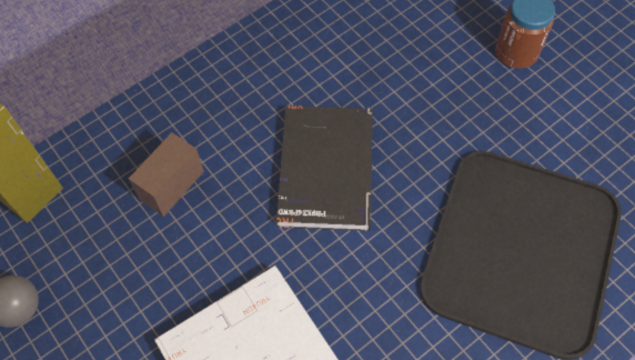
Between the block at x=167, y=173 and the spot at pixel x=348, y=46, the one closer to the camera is the block at x=167, y=173.
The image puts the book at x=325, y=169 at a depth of 1040 mm.
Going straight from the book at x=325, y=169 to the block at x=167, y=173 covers 223 mm.
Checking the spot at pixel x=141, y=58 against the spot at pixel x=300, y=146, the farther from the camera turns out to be the spot at pixel x=141, y=58.
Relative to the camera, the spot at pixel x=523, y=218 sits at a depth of 1020 mm.
